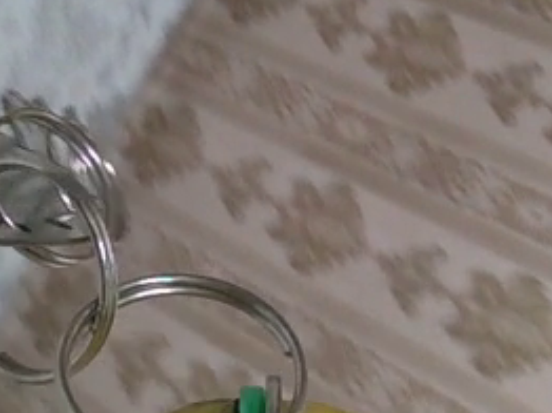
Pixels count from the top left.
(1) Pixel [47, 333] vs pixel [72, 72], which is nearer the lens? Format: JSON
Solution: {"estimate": "pixel [72, 72]"}
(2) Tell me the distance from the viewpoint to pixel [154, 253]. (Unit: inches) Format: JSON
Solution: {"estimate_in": 23.3}
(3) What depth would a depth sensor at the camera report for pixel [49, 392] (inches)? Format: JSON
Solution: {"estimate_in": 23.1}
